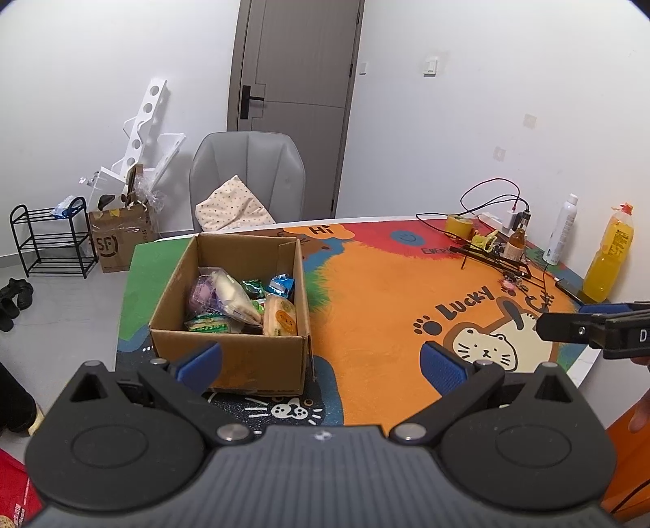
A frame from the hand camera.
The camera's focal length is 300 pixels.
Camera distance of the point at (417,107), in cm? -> 139.4 cm.
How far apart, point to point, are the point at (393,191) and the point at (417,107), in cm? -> 52.5 cm.
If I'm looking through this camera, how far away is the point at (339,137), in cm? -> 213.5 cm.
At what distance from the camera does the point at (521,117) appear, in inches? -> 34.1 in.
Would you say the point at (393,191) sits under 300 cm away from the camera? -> Yes.
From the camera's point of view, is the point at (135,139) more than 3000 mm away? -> No.
